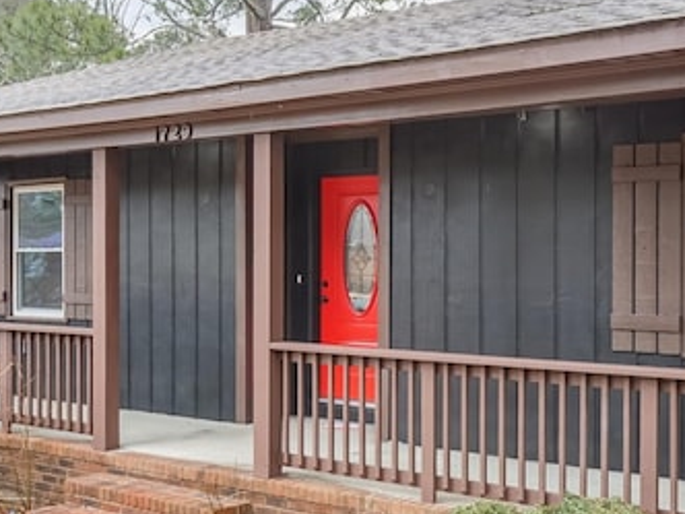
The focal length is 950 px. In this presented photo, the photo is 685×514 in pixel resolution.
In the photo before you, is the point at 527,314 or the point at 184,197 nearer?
the point at 527,314

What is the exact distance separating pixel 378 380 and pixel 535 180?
178cm

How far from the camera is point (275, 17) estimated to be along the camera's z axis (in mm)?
17645

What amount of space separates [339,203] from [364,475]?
2.88 meters

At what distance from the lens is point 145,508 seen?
5669 millimetres

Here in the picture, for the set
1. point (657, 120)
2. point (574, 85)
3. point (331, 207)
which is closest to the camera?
point (574, 85)

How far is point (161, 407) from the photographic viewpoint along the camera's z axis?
27.3ft

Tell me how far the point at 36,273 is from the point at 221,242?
95.4 inches

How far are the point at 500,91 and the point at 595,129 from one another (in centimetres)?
130

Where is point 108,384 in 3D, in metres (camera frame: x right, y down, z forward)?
(-1.58, 0.87, 6.55)

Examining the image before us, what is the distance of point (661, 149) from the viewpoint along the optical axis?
5409 mm

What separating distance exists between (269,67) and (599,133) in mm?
2106

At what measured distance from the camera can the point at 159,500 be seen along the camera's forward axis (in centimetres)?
561

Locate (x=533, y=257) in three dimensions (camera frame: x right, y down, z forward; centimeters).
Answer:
(123, 0, 603)

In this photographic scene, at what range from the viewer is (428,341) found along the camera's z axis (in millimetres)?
6529

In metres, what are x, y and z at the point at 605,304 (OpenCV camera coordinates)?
(1.62, 0.29, 5.70)

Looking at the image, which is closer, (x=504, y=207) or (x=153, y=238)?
(x=504, y=207)

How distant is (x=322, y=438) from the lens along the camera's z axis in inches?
260

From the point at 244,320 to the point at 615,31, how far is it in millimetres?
4323

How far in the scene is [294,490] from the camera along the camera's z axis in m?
5.36

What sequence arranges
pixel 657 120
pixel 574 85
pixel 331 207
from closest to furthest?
pixel 574 85
pixel 657 120
pixel 331 207

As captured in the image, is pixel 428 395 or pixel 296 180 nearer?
pixel 428 395

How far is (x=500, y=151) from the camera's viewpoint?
6193 millimetres
